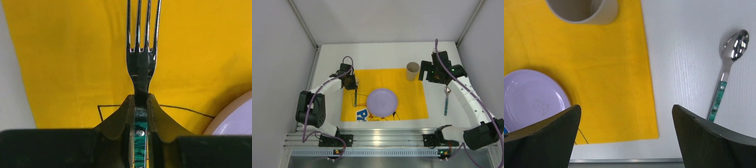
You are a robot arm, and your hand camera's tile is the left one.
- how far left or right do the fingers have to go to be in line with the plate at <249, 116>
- Right by 13.9 cm
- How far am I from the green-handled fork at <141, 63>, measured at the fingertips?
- 3.6 cm
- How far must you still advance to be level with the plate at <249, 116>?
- 2.3 cm
